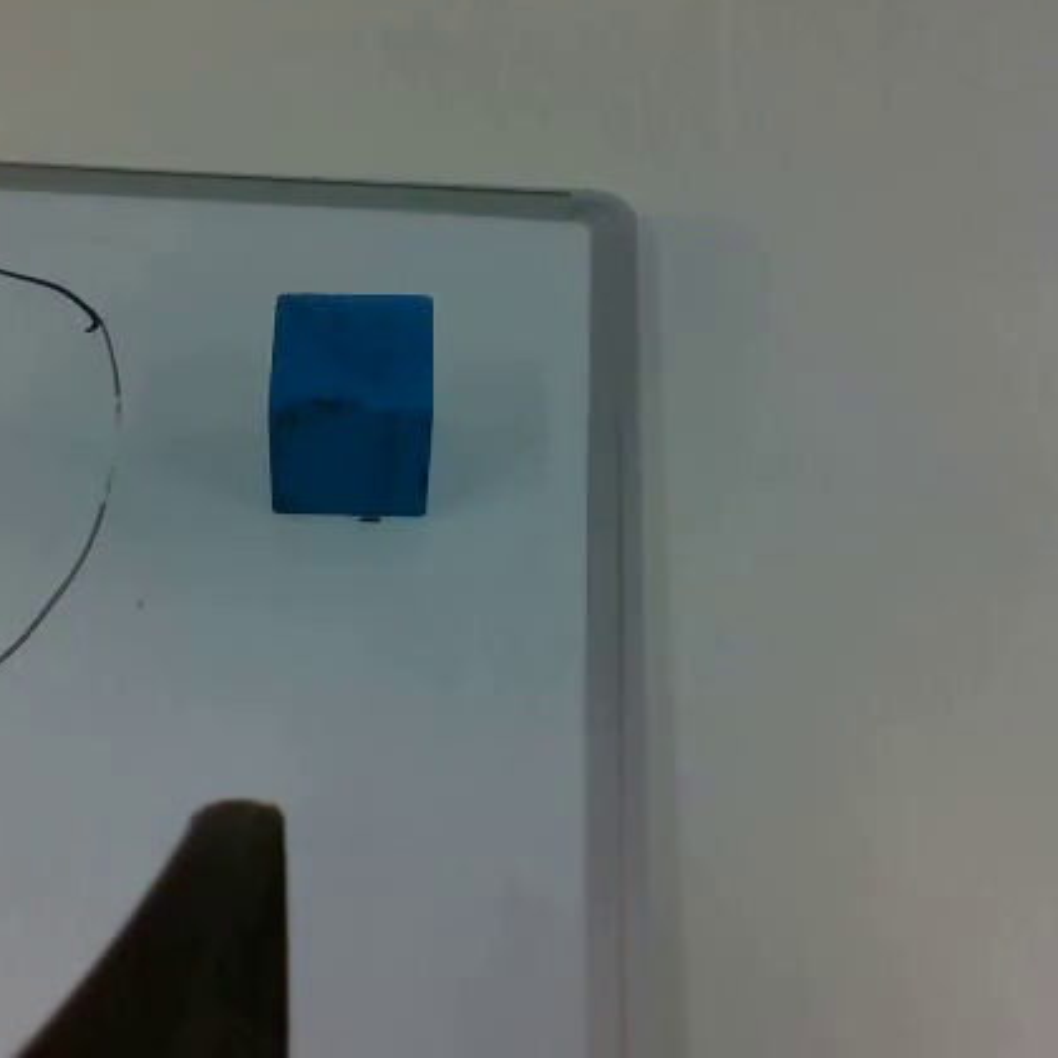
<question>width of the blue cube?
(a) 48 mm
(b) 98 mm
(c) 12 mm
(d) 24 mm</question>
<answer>a</answer>
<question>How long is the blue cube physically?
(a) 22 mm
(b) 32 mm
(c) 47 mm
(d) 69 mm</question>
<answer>d</answer>
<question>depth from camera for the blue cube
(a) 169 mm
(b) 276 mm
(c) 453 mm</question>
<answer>c</answer>
